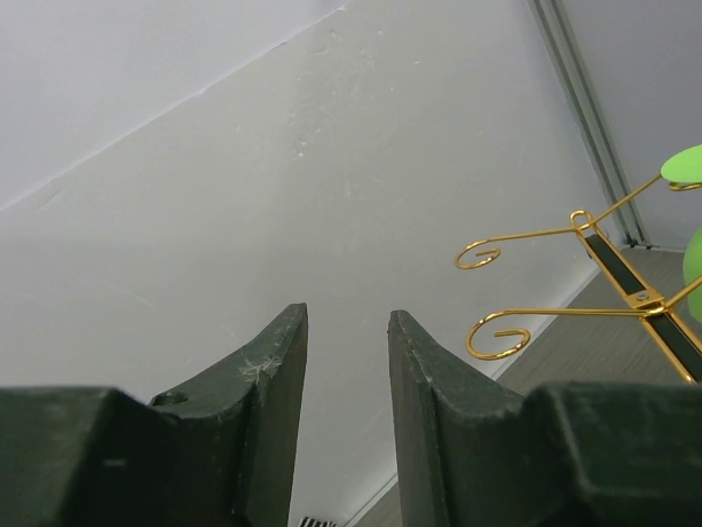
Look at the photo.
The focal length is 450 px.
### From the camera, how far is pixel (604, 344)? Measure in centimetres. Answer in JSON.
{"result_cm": 64.5}

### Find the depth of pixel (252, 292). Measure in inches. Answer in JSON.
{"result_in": 22.3}

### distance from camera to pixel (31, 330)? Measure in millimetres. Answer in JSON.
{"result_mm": 476}

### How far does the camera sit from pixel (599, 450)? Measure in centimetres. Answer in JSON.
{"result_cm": 3.3}

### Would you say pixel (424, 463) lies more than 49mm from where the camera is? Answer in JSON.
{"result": true}

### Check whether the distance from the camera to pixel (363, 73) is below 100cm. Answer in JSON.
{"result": true}

